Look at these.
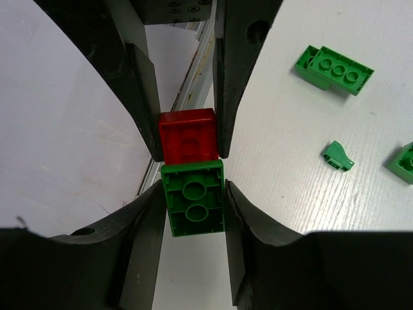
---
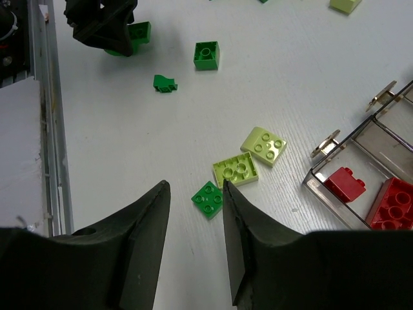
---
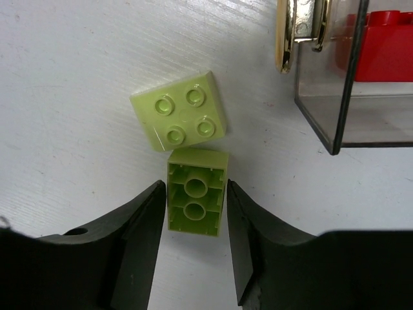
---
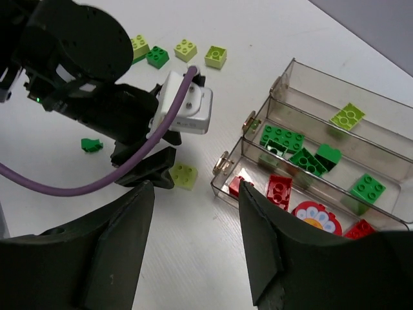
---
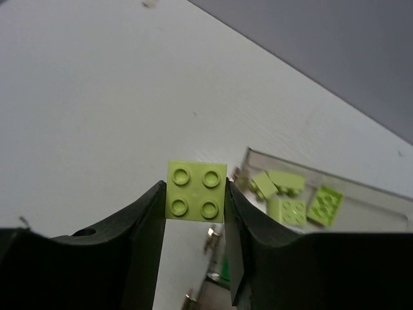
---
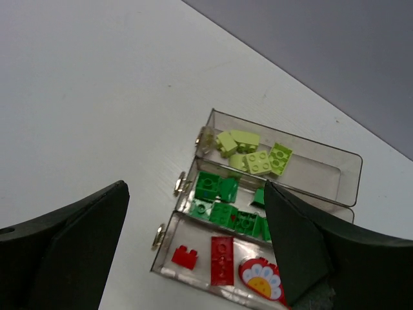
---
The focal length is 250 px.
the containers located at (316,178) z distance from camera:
406 millimetres.
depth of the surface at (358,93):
398 millimetres.
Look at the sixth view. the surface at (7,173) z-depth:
416 millimetres.
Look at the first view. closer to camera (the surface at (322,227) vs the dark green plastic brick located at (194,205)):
The dark green plastic brick located at (194,205).
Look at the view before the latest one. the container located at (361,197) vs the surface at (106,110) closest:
The container located at (361,197).
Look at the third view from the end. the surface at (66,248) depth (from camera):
57 millimetres.
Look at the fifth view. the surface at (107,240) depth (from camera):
63 millimetres.
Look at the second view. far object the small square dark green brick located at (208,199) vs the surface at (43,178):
The surface at (43,178).
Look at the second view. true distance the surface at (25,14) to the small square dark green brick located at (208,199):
527 millimetres.
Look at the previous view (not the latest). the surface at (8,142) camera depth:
427 millimetres.
